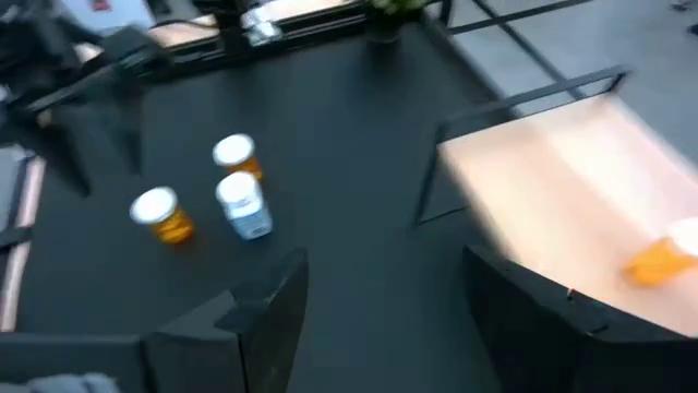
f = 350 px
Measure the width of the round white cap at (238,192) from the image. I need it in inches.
about 1.8in
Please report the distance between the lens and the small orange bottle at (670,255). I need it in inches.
about 9.5in
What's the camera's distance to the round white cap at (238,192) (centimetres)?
about 40.3cm
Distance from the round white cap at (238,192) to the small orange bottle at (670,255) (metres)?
about 0.388m
